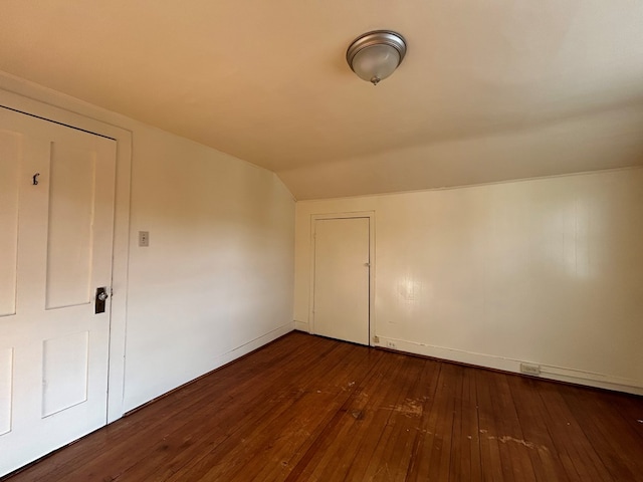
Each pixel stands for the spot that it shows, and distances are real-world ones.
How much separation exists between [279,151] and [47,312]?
2.26 meters

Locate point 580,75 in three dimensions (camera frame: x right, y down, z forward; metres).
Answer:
(1.50, -0.96, 1.50)

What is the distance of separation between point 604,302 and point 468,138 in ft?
6.79

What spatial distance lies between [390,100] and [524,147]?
1.56 m

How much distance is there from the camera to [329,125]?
2176 mm

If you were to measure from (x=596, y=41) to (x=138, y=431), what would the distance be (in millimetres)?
3600

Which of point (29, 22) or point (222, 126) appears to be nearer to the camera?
point (29, 22)

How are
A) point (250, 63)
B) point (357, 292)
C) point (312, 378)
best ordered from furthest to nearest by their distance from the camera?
point (357, 292) > point (312, 378) > point (250, 63)

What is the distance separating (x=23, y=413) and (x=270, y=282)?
7.83ft

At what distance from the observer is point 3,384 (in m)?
1.51

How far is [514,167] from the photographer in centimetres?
267

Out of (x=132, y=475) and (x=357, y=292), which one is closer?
(x=132, y=475)

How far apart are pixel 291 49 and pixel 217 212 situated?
1.91m

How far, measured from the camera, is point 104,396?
6.36 feet

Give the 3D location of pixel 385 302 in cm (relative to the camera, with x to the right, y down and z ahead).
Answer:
(85, 83, 348)

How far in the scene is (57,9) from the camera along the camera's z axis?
3.61 ft

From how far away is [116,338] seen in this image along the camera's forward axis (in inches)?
78.8

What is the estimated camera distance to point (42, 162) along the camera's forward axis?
1.66 meters

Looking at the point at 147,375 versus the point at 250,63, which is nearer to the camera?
the point at 250,63

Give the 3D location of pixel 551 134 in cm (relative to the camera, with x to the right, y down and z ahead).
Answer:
(198, -92, 224)

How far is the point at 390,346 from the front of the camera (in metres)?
3.41

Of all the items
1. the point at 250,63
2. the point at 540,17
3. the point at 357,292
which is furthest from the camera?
the point at 357,292

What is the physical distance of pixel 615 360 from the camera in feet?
8.07
